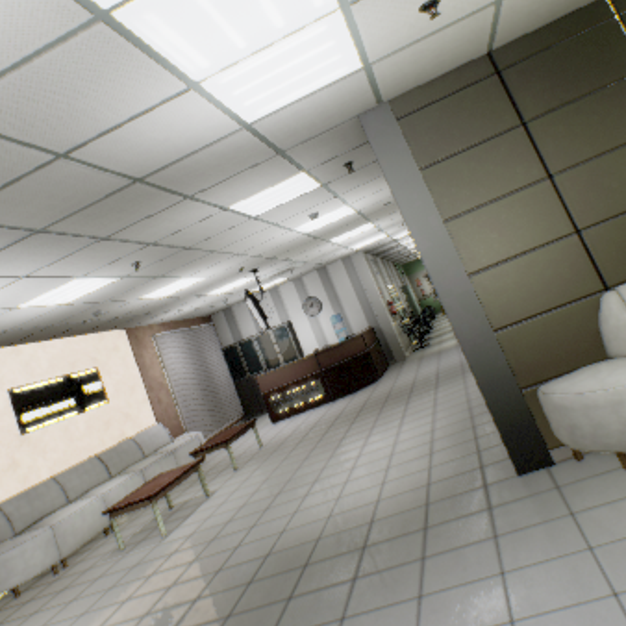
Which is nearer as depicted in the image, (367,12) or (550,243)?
(367,12)

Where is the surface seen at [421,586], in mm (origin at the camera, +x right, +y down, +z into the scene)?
(643, 1623, 3940)

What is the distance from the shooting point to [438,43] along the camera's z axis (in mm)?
4272

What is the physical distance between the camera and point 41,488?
9.21 meters

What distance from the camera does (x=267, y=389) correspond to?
47.8 feet

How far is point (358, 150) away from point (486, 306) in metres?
2.34

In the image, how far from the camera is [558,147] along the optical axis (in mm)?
4869

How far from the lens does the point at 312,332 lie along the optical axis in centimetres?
1772

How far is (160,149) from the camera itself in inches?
163

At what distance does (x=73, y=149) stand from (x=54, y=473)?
766cm

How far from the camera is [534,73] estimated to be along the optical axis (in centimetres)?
486

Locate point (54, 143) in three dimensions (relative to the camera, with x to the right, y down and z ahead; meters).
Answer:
(-1.58, -1.04, 3.42)

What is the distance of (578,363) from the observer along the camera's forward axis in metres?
4.96

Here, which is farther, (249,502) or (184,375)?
(184,375)

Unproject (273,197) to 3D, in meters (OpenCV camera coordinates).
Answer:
(-0.48, -1.40, 6.88)

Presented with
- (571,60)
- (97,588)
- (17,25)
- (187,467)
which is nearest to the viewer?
(17,25)

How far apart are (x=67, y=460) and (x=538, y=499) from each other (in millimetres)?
8175

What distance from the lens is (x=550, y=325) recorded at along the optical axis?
498cm

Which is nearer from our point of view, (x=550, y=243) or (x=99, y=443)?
(x=550, y=243)

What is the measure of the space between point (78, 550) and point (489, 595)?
7307 mm

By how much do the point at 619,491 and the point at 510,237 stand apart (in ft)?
6.51

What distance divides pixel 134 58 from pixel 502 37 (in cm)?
324

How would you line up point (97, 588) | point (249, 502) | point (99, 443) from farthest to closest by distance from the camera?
point (99, 443), point (249, 502), point (97, 588)
